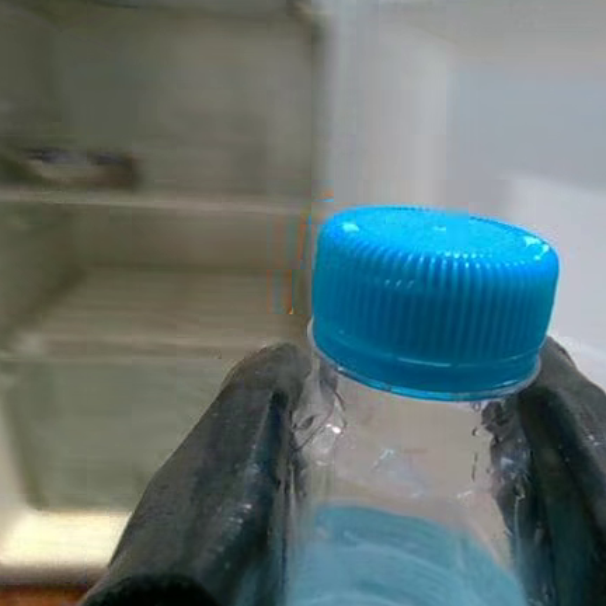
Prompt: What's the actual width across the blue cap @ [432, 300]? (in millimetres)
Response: About 30 mm

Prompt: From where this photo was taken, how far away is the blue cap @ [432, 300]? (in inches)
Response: About 2.5 in

